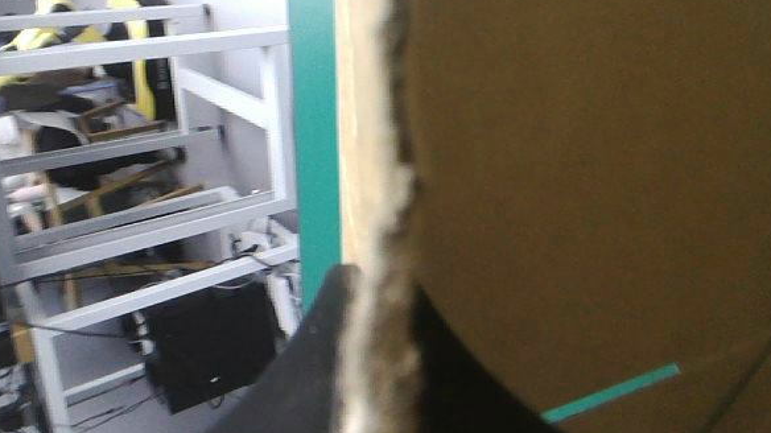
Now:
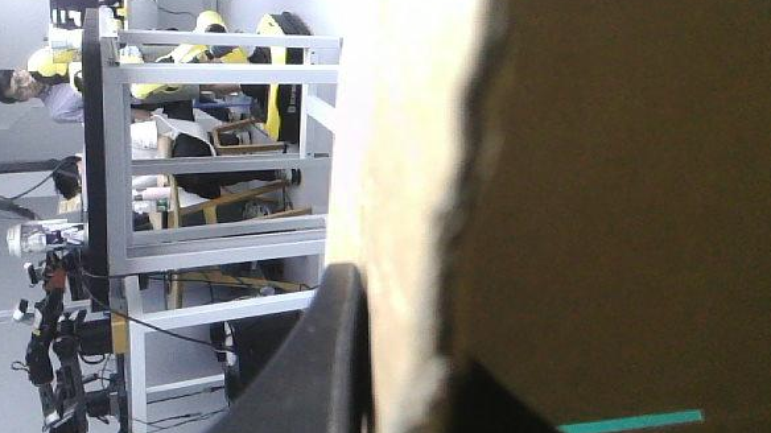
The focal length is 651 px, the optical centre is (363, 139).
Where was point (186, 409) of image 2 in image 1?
[108, 405]
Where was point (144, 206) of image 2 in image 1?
[17, 209]
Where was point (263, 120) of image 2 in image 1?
[133, 101]
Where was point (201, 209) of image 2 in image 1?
[82, 202]
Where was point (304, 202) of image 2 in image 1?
[194, 179]
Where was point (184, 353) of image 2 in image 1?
[95, 350]
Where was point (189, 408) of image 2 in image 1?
[111, 404]
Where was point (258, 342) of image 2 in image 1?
[174, 326]
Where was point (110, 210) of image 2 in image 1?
out of view
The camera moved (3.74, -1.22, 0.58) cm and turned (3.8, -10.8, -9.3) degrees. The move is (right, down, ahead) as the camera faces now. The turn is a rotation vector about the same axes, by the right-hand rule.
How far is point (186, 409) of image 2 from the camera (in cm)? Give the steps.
Match in image 1: (108, 405)
Lens distortion: small
Without the rotation = (108, 405) rotated by (-3.8, 10.8, 9.3) degrees = (195, 405)
Shift in x = 195 − 186 = 9 px, too small to triangulate
Depth ≈ 231.8 cm
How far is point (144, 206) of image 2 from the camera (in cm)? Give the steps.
Match in image 1: (17, 209)
Lens distortion: small
Without the rotation = (17, 209) rotated by (-3.8, 10.8, 9.3) degrees = (150, 202)
Shift in x = 150 − 144 = 6 px, too small to triangulate
Depth ≈ 353.6 cm
